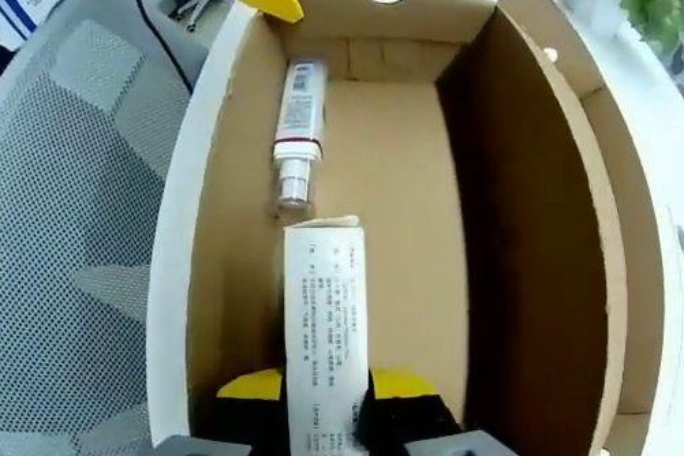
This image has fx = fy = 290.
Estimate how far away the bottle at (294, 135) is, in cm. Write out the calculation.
True size ≈ 2.8 cm
Opposite edges: (275, 134), (322, 137)
Apparent size = sqrt((322 - 275)^2 + (137 - 134)^2) = 47 px
Depth = focal length * true size / apparent size = 290 * 2.8 / 47 = 17.3 cm
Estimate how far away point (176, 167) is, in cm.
20.2
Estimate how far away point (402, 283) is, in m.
0.165
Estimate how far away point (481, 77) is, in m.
0.159
